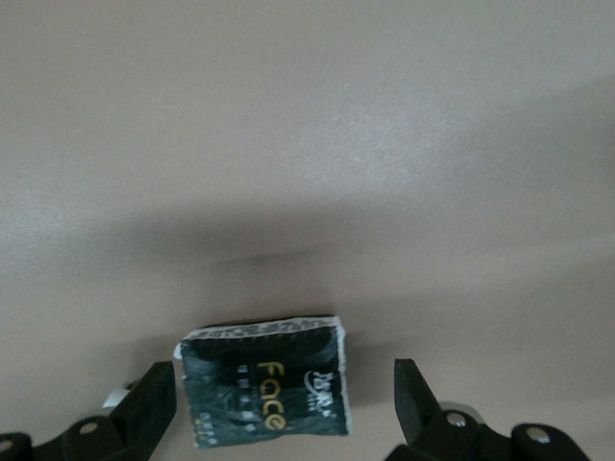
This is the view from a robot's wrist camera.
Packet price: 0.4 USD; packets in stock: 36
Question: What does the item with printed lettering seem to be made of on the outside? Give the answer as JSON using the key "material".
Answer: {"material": "thin plastic or foil film"}

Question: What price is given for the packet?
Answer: 0.4 USD

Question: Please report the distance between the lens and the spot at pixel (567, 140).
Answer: Approx. 17.8 centimeters.

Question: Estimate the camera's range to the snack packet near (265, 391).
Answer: Approx. 15.9 centimeters.

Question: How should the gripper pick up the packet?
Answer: Pinch it gently by its sides, without crushing it.

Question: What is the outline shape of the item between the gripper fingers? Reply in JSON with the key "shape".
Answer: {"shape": "roughly square"}

